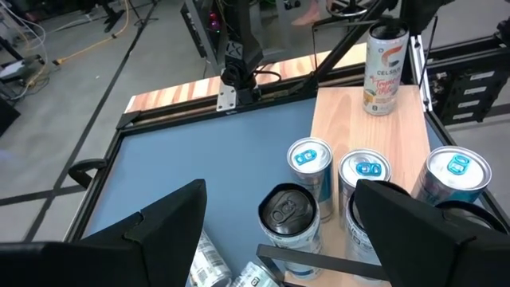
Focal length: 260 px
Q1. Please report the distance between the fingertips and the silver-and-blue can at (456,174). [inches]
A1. That's about 8.8 inches.

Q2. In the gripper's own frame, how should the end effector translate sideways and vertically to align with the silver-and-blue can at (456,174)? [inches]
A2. It's 7.1 inches to the right and 2.2 inches down.

